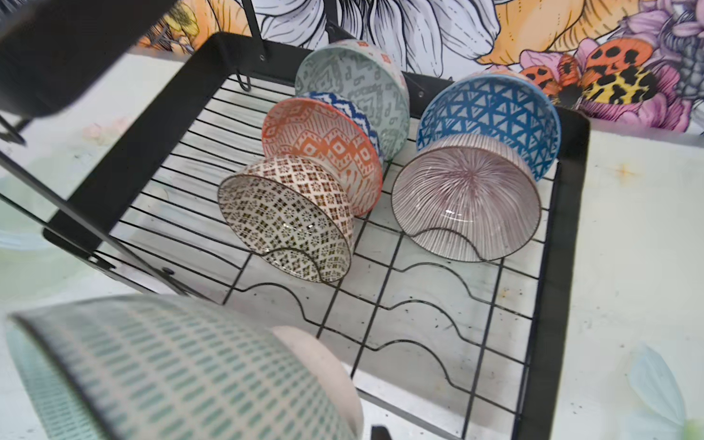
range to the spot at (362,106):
0.369 meters
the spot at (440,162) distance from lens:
0.284 meters
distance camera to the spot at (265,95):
0.422 meters
